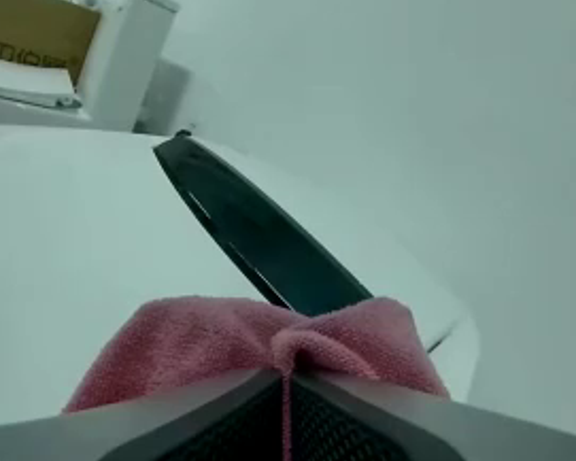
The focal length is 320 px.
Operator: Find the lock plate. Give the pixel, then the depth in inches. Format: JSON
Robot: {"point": null, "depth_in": null}
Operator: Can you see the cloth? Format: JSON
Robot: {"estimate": true}
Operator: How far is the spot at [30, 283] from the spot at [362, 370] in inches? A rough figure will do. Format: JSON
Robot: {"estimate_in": 6}
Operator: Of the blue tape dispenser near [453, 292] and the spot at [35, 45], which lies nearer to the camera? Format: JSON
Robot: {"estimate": null}
